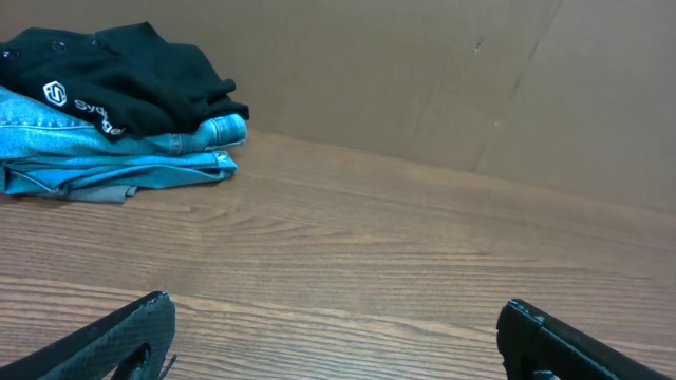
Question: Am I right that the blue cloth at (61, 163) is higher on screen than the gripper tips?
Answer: Yes.

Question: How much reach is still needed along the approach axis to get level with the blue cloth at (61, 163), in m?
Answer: 0.225 metres.

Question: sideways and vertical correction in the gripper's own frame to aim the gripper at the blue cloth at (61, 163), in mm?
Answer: 259 millimetres left; 44 millimetres down.

